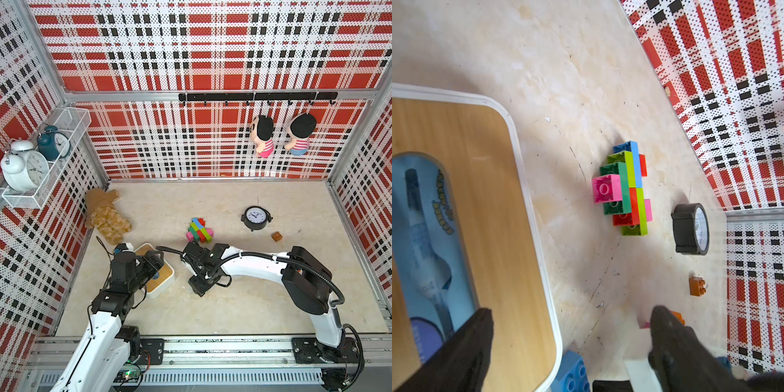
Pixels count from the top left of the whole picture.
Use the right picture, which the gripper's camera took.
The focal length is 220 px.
How far are the fingers' ends from the white tissue box near 644,375?
=> Approximately 9.0 cm.
Please tell me how far I should go up or down in the gripper's own frame to center on the loose blue eight-stud brick near 571,373.
=> Down: 15.1 cm.
How far to go forward till I'm level with the loose blue eight-stud brick near 571,373?
=> Approximately 5.4 cm.
